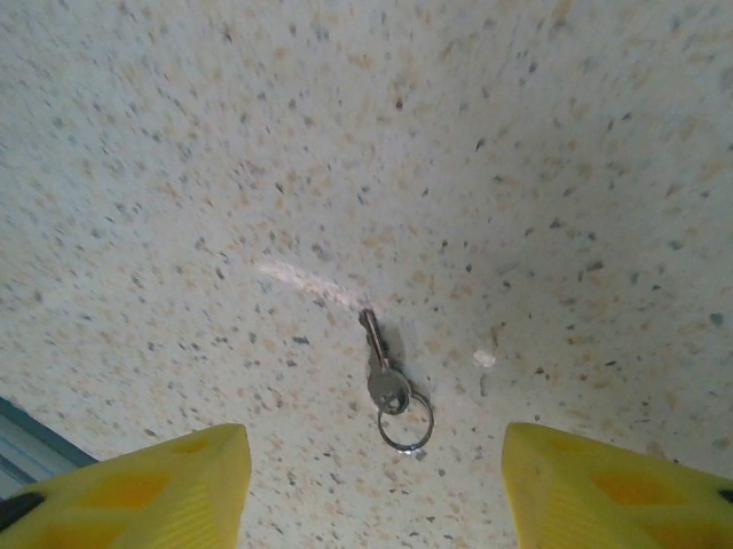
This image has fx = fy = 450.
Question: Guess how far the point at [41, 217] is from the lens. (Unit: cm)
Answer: about 17.0 cm

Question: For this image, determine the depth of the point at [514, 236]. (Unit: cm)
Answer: about 10.5 cm

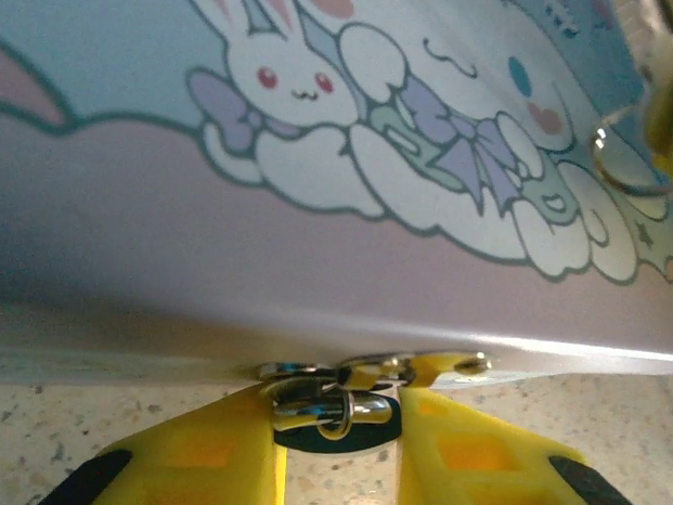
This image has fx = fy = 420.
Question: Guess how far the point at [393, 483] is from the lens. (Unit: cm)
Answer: about 12.7 cm

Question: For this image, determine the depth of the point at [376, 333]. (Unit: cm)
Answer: about 4.3 cm

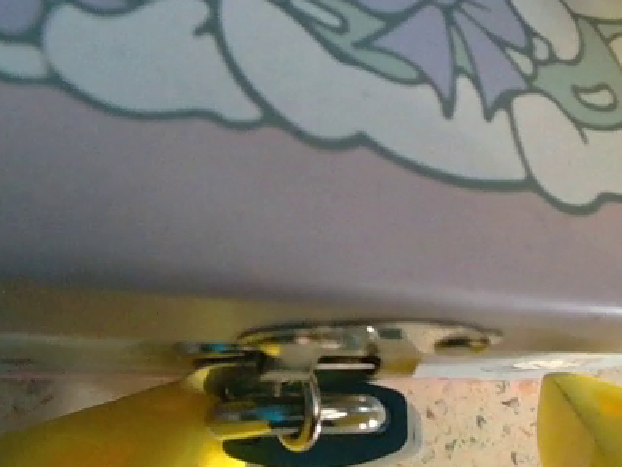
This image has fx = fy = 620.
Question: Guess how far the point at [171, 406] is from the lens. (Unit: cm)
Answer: about 8.2 cm

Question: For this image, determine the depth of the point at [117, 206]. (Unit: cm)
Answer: about 3.6 cm

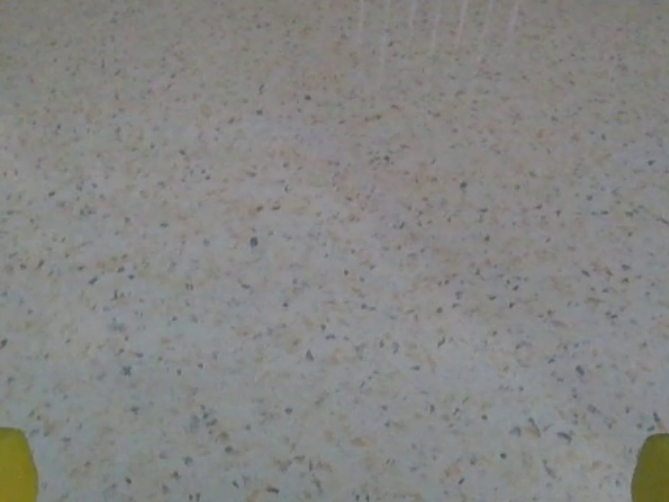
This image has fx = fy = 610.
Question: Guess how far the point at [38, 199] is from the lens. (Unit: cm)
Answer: about 25.8 cm

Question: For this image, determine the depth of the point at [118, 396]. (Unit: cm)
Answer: about 19.3 cm

